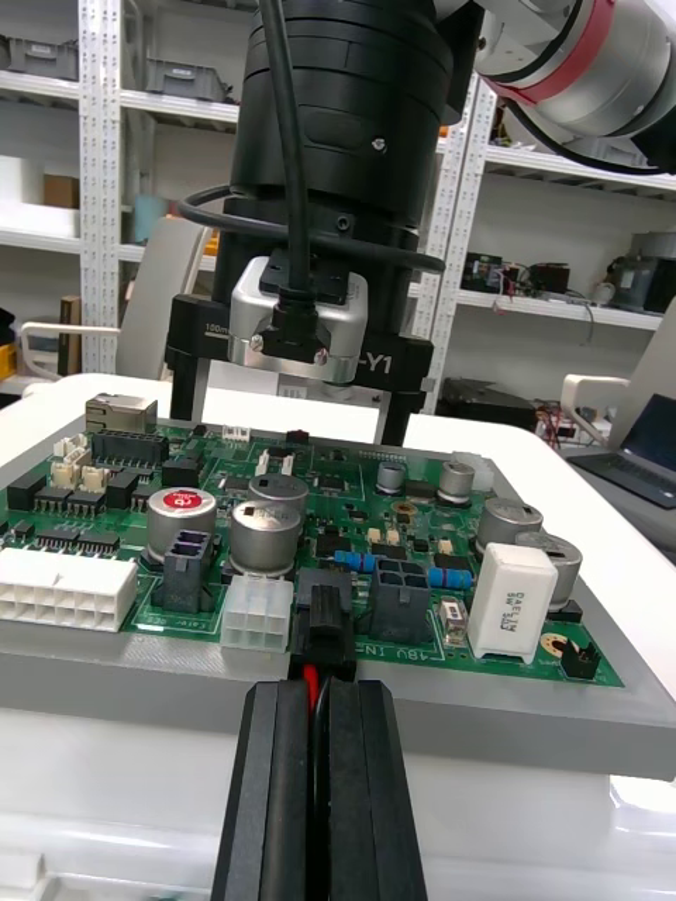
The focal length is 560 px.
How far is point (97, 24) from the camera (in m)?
2.16
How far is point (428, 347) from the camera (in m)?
0.23
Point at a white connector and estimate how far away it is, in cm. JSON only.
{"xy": [27, 586], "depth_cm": 12.0}
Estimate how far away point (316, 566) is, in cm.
15.6
